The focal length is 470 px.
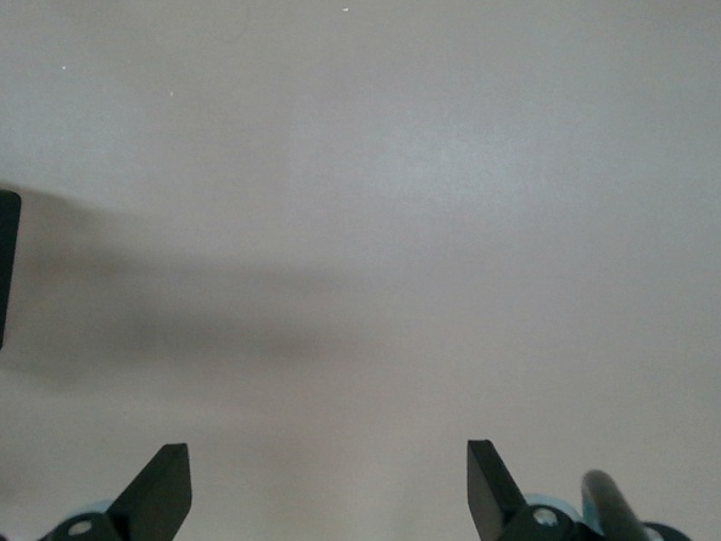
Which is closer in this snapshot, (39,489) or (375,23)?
(375,23)

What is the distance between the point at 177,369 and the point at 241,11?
468 millimetres

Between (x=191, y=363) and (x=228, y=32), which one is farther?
(x=191, y=363)

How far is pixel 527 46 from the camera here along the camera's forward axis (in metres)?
0.575

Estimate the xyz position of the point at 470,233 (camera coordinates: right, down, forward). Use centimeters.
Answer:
(14.2, -4.8, 60.8)

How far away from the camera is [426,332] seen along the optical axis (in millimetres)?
626

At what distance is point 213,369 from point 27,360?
10.17 inches

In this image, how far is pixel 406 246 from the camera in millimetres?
611

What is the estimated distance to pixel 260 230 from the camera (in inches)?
24.06

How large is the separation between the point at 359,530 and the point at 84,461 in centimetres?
40.4

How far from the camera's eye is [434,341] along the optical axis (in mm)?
628

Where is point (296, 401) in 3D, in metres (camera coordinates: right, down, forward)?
(-0.087, 0.179, 0.642)

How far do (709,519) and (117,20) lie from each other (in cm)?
103.5

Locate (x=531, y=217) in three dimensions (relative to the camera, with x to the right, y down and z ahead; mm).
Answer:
(219, -68, 604)

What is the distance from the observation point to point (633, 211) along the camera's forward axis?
601 millimetres

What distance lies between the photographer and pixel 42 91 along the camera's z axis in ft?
1.938

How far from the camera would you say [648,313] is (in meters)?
0.618

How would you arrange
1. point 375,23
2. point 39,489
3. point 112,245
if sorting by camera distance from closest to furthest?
point 375,23 < point 112,245 < point 39,489

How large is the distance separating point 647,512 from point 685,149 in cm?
50.0

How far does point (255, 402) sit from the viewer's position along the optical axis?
0.643 metres

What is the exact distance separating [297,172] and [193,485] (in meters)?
0.461

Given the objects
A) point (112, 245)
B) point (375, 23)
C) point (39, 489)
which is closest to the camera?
point (375, 23)
